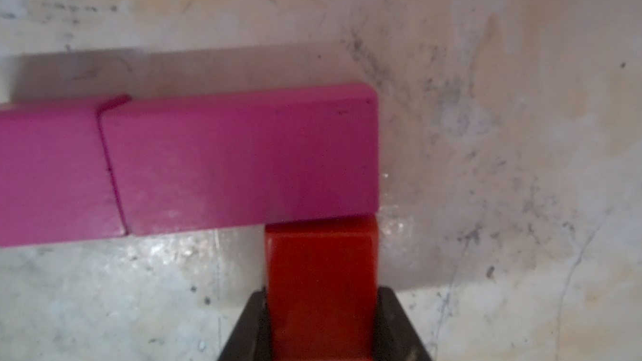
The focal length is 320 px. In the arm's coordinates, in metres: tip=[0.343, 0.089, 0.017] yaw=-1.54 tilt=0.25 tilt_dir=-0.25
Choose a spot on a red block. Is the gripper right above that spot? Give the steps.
Red block: pixel (320, 254)
Spot straight below the gripper: (319, 318)
Offset right in the picture ≈ 0.000 m
Offset up in the picture ≈ 0.025 m
Picture right, in the arm's axes = (cos(yaw), sin(yaw)) = (cos(-1.54), sin(-1.54)) = (0.031, -1.000)
Picture up, in the arm's axes = (-sin(yaw), cos(yaw)) = (1.000, 0.031)
Move = offset right * picture right + offset up * picture up = 0.000 * (0.031, -1.000) + 0.025 * (1.000, 0.031) = (0.025, 0.001) m
New position = tip + move = (0.343, 0.089) + (0.025, 0.001) = (0.368, 0.090) m
Distance to move = sqrt(0.025^2 + 0.001^2) = 0.025 m
Lined up (within 0.02 m)? 0.025 >= 0.02, so no
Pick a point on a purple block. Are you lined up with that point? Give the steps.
Purple block: pixel (263, 157)
Spot straight below the gripper: (319, 318)
Offset right in the picture ≈ -0.014 m
Offset up in the picture ≈ 0.049 m
Picture right, in the arm's axes = (cos(yaw), sin(yaw)) = (cos(-1.54), sin(-1.54)) = (0.031, -1.000)
Picture up, in the arm's axes = (-sin(yaw), cos(yaw)) = (1.000, 0.031)
Move = offset right * picture right + offset up * picture up = -0.014 * (0.031, -1.000) + 0.049 * (1.000, 0.031) = (0.049, 0.016) m
New position = tip + move = (0.343, 0.089) + (0.049, 0.016) = (0.392, 0.105) m
Distance to move = sqrt(0.049^2 + 0.016^2) = 0.052 m
Lined up (within 0.02 m)? 0.052 >= 0.02, so no
